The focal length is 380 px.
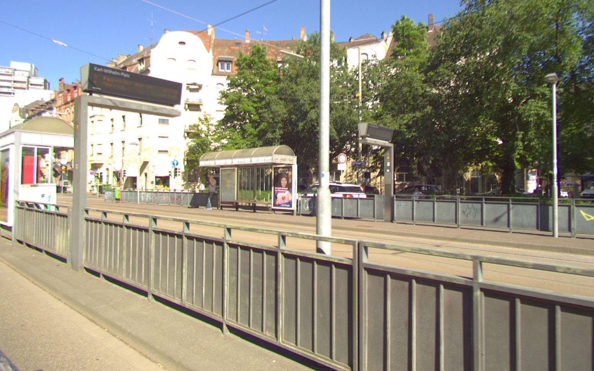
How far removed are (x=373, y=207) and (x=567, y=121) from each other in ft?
33.0

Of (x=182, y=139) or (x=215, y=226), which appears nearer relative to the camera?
(x=215, y=226)

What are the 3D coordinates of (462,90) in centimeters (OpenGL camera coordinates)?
(997, 558, -2263)

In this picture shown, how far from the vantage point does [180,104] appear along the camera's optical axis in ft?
23.4

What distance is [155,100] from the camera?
6.73 metres

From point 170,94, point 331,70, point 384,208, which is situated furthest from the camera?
point 384,208

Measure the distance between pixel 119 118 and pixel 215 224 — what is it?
4449cm

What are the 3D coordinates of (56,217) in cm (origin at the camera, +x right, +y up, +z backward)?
(-422, -55, -671)

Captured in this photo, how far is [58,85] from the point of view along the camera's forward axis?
70593mm

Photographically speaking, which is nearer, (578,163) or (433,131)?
(433,131)

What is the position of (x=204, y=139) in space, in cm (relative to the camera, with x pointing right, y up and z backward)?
(-1177, 563, -4807)

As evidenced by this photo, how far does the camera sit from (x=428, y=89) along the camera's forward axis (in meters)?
19.6

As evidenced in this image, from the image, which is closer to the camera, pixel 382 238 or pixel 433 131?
pixel 382 238

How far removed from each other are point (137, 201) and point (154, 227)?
13509mm

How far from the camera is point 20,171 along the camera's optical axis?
9.09 metres

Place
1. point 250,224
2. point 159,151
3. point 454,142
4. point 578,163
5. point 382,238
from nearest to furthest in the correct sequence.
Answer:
1. point 382,238
2. point 250,224
3. point 454,142
4. point 578,163
5. point 159,151

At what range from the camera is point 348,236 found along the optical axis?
440 inches

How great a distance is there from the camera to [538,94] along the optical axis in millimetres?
19074

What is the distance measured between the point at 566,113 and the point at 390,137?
9.91 metres

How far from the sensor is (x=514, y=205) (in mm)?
10482

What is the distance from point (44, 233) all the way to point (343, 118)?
20186 mm

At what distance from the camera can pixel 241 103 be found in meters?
31.0

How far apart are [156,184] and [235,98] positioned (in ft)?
68.1
